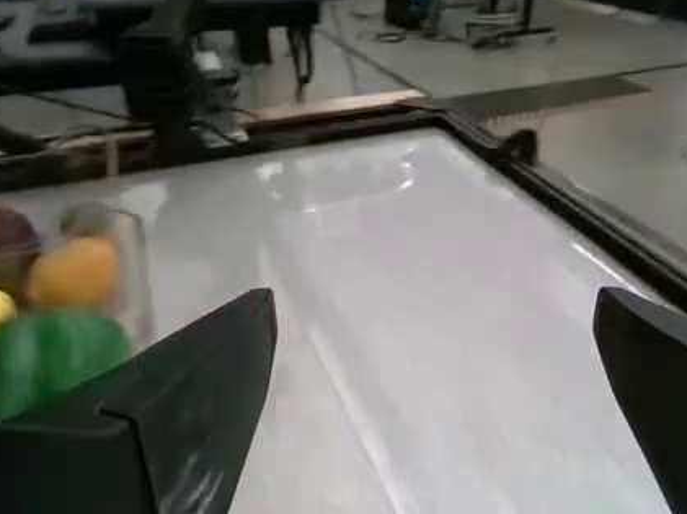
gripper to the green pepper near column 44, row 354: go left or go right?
Confirmed: left.

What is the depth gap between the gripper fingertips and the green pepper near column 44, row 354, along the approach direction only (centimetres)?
14.3 centimetres or so.

